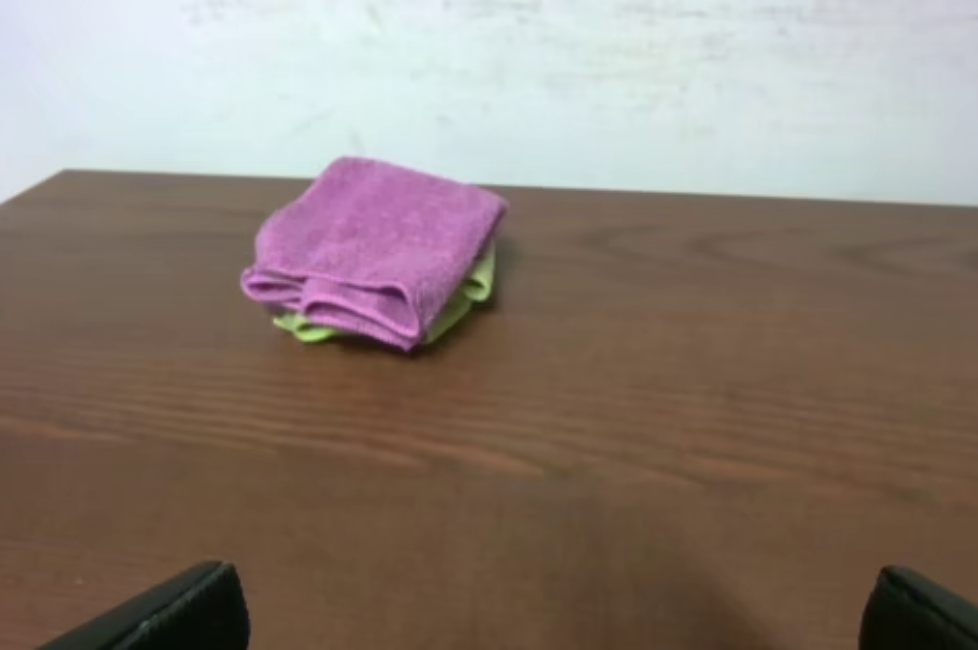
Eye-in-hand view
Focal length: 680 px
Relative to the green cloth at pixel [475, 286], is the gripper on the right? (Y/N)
Y
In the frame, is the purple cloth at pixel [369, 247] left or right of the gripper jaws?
left
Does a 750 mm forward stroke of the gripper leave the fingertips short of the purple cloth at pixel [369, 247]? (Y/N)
N
